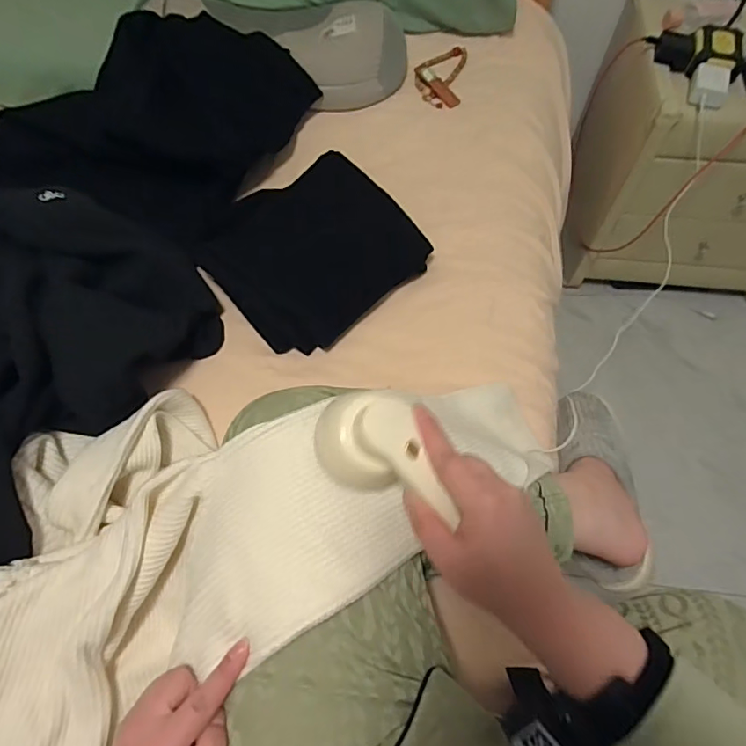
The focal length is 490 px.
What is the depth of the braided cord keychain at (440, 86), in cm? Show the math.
Edges: (452, 47), (452, 108)
Real size ≈ 11.0 cm
Apparent size = 108 - 47 = 61 px
Distance = focal length · real size / apparent size = 490 · 11.0 / 61 = 88.4 cm
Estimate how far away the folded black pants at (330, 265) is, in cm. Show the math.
Edges: (240, 313), (388, 193)
Real size ≈ 26.8 cm
Apparent size = √((388 - 240)² + (313 - 193)²) = 191 px
Distance = focal length · real size / apparent size = 490 · 26.8 / 191 = 68.8 cm
